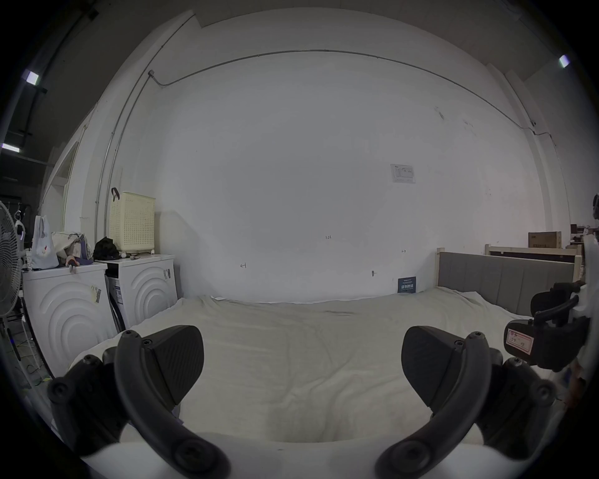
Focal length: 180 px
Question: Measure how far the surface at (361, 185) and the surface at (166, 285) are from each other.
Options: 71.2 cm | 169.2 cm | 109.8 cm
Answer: 169.2 cm

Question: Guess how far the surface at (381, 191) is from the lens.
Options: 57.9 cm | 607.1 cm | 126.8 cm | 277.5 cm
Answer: 126.8 cm

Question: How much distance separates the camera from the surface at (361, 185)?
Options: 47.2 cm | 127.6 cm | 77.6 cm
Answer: 127.6 cm

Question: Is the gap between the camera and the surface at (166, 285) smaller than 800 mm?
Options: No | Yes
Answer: No

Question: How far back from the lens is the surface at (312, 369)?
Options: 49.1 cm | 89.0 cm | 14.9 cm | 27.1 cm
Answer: 49.1 cm

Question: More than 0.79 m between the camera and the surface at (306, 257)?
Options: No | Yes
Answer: Yes

